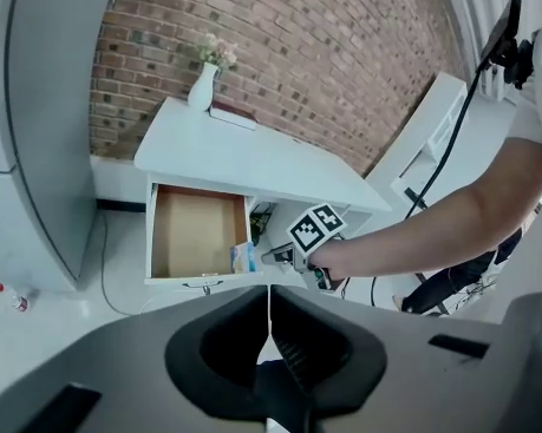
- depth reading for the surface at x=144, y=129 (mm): 764
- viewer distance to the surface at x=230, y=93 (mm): 802
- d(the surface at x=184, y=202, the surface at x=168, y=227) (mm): 110
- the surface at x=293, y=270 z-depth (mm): 1382
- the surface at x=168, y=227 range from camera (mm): 541
